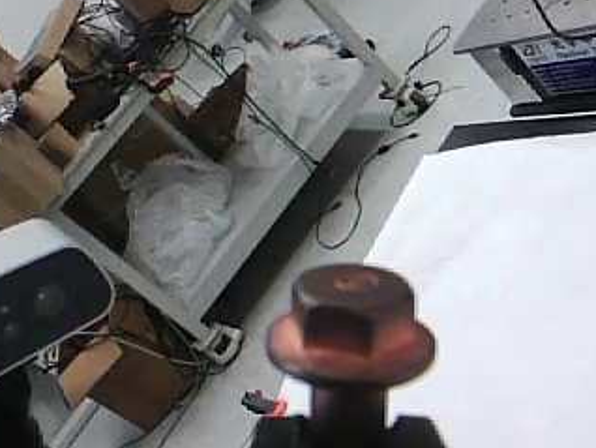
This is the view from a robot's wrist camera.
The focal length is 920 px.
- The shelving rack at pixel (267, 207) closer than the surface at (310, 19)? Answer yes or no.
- Yes
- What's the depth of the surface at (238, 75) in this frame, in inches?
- 105.2 in
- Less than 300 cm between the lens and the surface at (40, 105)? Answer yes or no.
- Yes
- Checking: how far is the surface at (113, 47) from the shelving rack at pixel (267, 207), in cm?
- 58.2 cm
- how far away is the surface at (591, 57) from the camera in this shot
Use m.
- 0.753 m
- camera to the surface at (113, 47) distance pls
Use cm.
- 236.4 cm
